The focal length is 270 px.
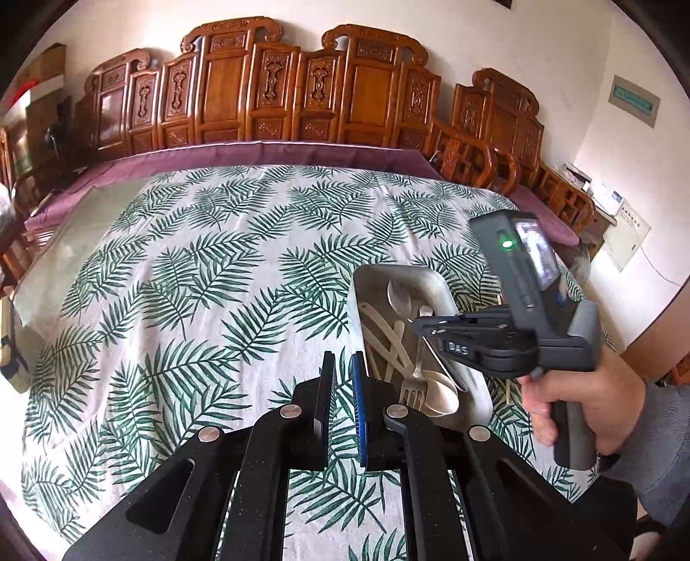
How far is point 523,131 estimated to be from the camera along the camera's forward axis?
1.11m

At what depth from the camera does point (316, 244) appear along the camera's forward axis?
414 mm

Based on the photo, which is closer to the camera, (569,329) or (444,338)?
(569,329)

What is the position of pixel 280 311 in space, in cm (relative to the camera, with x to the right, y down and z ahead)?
(-7.8, 2.2, 32.0)

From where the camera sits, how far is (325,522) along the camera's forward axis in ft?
0.56

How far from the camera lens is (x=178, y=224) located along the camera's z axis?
40.5 centimetres

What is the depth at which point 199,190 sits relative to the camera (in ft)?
1.60

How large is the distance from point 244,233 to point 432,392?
0.36m

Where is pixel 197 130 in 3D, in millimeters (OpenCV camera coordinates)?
(-714, -796, 964)

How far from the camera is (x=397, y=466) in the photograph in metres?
0.07

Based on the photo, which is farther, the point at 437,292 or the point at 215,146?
the point at 215,146

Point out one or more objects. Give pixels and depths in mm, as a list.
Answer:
- fork (411, 390): 254 mm
- tray (444, 294): 320 mm
- spoon (398, 296): 349 mm

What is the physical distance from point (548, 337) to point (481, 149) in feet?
2.98

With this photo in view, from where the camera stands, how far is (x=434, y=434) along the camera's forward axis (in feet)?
0.22

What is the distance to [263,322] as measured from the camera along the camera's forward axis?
305mm

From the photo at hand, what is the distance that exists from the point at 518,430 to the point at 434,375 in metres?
0.15

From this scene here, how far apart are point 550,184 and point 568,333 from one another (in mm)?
1672

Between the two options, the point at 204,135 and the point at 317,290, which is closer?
the point at 317,290
